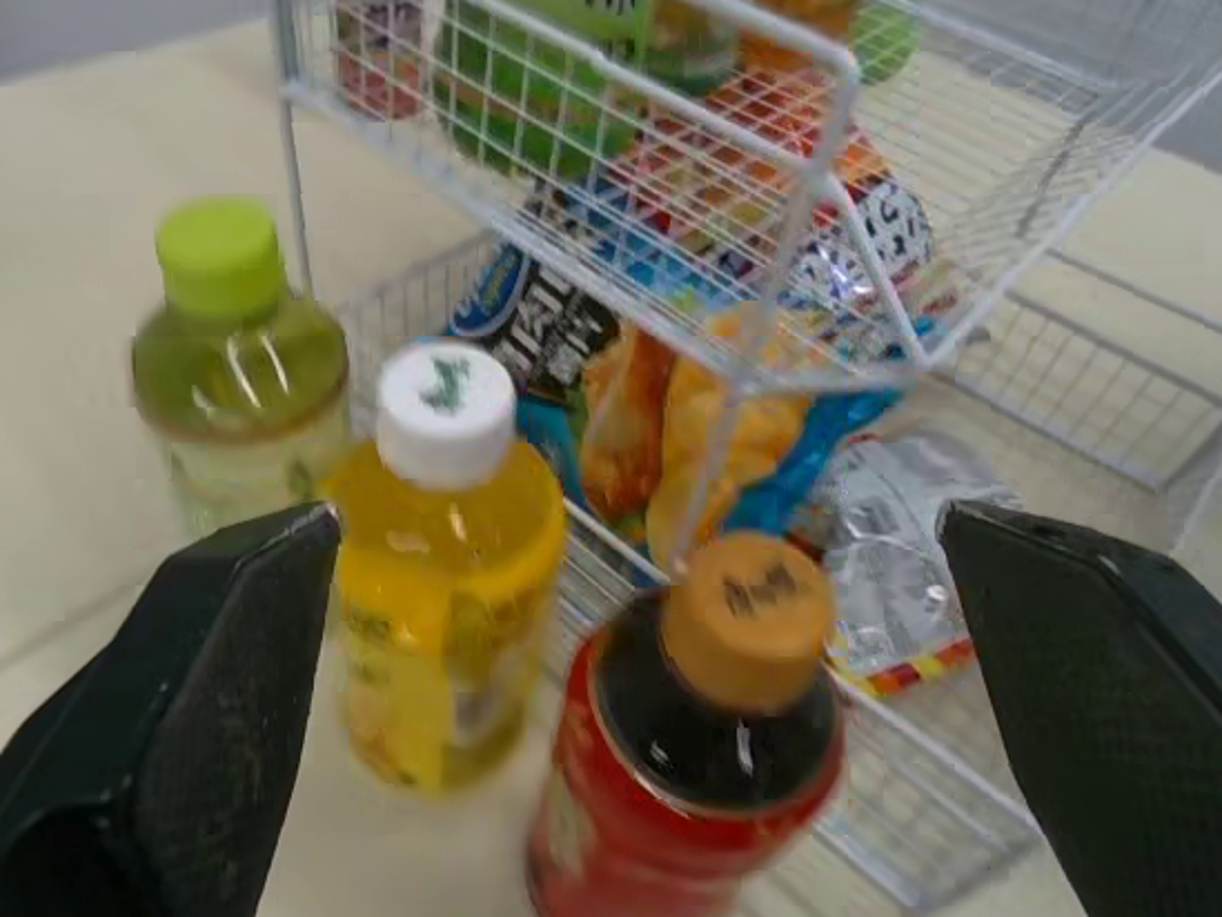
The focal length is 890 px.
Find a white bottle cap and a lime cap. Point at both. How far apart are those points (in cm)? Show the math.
White bottle cap: pixel (441, 397), depth: about 18.6 cm
Lime cap: pixel (219, 252), depth: about 21.1 cm
Offset across the image: about 6.8 cm
Depth offset = 21.1 - 18.6 = 2.5 cm
Distance = sqrt(offset across the image^2 + depth offset^2) = sqrt(6.8^2 + 2.5^2) = 7.2 cm
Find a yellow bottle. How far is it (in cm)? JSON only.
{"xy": [452, 508], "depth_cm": 19.7}
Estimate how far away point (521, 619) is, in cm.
22.3
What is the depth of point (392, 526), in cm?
20.1
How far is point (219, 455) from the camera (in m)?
0.233
